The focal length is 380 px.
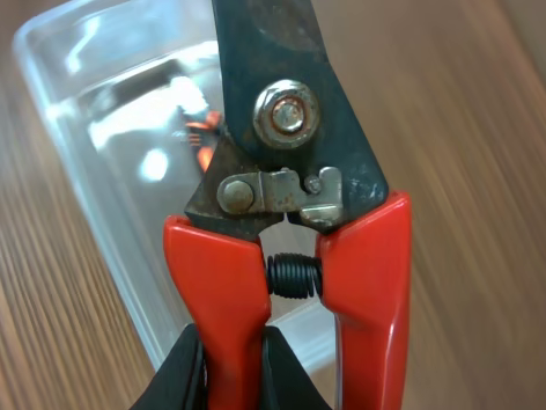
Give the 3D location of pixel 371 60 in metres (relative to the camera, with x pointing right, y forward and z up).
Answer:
(0.106, 0.419, 0.156)

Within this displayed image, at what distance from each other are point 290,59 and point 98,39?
33.0 cm

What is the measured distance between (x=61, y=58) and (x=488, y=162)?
43.9 cm

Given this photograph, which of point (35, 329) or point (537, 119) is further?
point (537, 119)

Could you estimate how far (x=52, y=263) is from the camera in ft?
1.084

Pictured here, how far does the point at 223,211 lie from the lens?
0.078 meters

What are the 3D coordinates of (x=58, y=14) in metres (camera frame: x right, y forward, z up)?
(-0.165, 0.270, 0.147)

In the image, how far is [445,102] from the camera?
42.7 centimetres

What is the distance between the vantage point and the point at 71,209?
0.341 m

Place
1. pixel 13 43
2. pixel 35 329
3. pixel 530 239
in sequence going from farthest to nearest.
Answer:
pixel 530 239
pixel 13 43
pixel 35 329

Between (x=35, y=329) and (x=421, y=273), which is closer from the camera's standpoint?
(x=35, y=329)

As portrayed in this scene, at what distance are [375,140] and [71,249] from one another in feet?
1.061

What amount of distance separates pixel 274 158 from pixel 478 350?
0.403 m

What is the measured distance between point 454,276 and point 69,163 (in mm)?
399

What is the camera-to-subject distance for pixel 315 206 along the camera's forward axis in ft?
0.258

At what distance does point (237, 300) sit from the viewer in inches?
3.08

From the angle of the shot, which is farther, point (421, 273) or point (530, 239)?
point (530, 239)

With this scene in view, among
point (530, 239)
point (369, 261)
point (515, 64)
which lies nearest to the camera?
point (369, 261)

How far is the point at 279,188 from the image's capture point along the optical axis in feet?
0.253

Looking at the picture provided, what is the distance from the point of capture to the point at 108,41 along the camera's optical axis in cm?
34.1

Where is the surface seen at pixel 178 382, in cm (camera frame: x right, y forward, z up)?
(-1.6, 6.3, -3.1)

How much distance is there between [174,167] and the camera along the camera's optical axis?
1.193 feet

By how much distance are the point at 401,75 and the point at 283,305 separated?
0.903 ft
